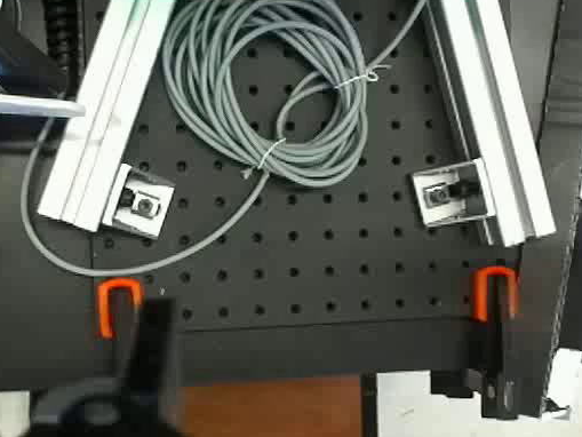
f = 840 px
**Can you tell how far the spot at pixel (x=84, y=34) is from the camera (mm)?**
539 millimeters.

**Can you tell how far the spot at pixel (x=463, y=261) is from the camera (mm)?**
589 millimeters.

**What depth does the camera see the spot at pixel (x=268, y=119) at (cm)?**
56.5 centimeters.

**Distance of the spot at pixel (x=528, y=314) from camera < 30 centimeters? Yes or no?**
No.

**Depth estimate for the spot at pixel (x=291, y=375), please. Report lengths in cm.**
58.0 centimeters.

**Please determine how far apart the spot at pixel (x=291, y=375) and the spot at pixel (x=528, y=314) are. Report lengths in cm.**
17.0 centimeters.

